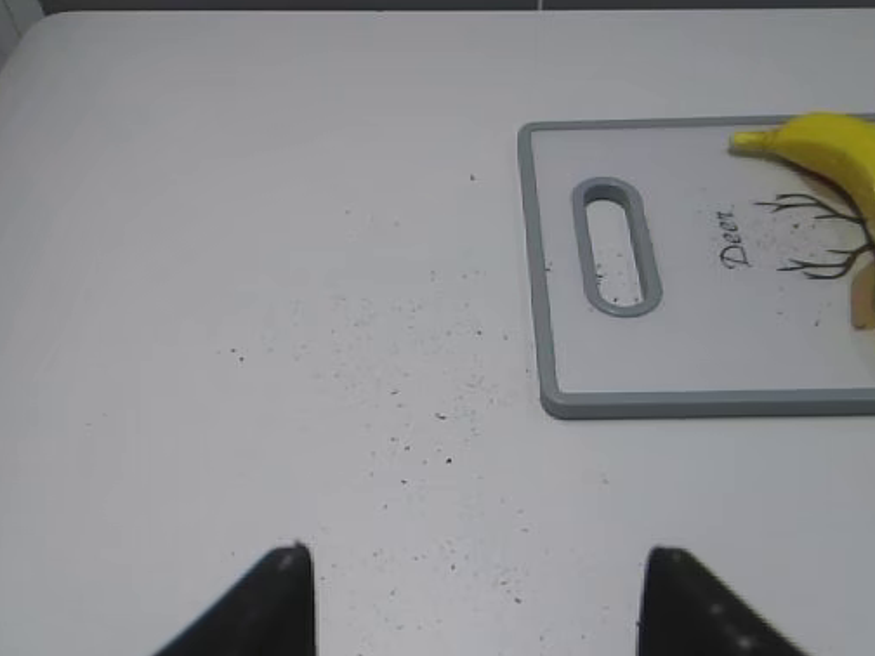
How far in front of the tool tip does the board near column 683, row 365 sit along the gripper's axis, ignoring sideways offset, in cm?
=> 29.3 cm.
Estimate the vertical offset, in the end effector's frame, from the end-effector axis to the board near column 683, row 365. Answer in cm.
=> Down 6.5 cm.
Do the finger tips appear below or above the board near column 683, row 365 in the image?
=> Below.
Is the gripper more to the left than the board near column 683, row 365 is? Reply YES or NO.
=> YES.
